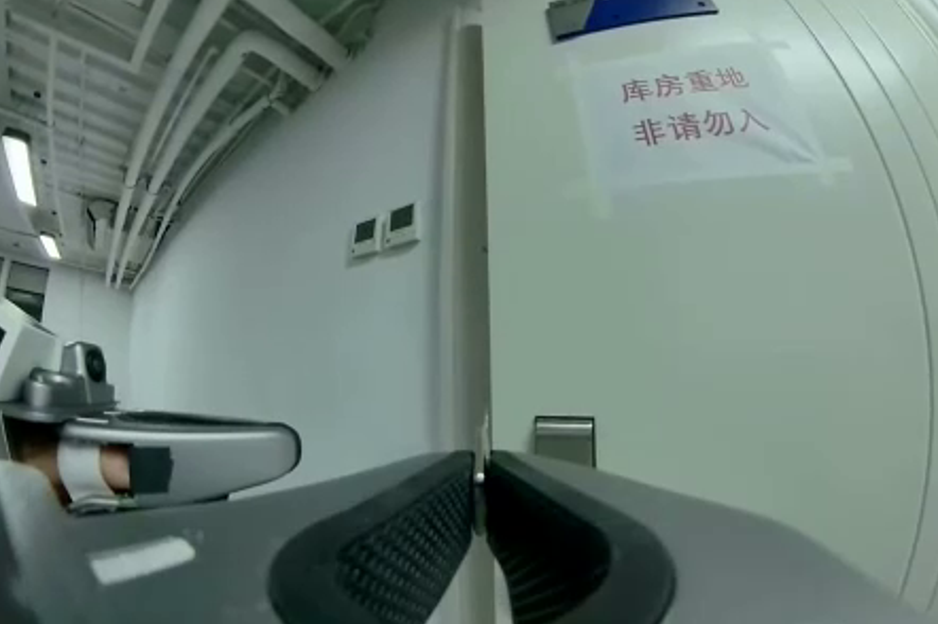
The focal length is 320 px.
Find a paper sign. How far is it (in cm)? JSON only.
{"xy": [699, 113], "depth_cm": 34.1}
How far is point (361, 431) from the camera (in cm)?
57.7
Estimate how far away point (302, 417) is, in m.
0.68
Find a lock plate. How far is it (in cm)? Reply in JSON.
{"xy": [563, 438], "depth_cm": 33.9}
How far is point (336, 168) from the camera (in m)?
0.79
